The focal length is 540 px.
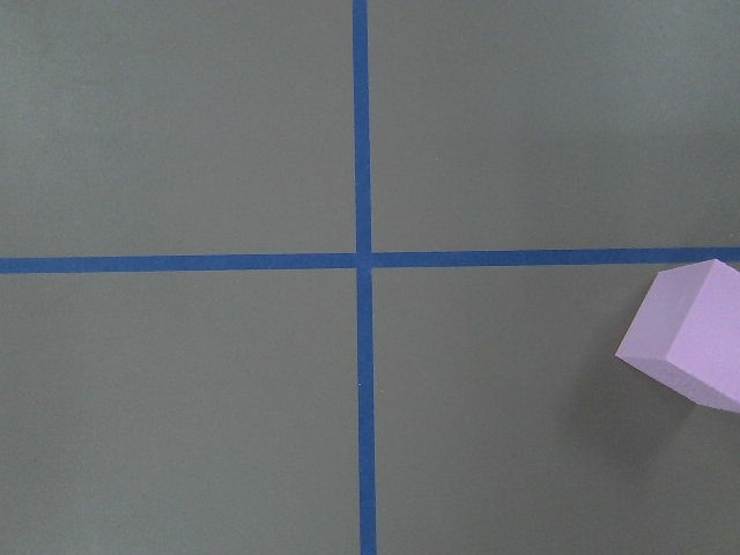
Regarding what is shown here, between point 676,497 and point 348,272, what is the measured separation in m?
0.251

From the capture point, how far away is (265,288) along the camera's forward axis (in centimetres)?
34.6

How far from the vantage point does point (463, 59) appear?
359mm

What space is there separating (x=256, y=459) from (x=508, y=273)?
0.653 ft

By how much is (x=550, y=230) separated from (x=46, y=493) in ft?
1.184

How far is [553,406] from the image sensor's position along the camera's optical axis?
340 millimetres

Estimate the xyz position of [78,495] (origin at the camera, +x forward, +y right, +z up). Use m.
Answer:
(0.334, -0.183, -0.135)

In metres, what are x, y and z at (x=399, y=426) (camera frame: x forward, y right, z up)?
(0.338, 0.019, -0.092)

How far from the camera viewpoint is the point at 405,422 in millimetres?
339

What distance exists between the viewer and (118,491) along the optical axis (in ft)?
1.098

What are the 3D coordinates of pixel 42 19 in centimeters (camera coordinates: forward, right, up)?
(36.1, -22.2, 17.7)

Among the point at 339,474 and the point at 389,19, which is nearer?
the point at 339,474

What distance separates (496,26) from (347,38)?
0.101 meters

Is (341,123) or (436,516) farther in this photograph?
(341,123)

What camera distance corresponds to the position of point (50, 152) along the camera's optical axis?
0.353 meters

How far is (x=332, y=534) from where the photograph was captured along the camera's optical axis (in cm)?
33.3

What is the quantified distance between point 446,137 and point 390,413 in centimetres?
18.3

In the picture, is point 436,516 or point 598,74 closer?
point 436,516

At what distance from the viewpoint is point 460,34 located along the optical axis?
0.361 metres

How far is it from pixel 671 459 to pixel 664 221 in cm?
15.2

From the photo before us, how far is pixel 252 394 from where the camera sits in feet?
1.115
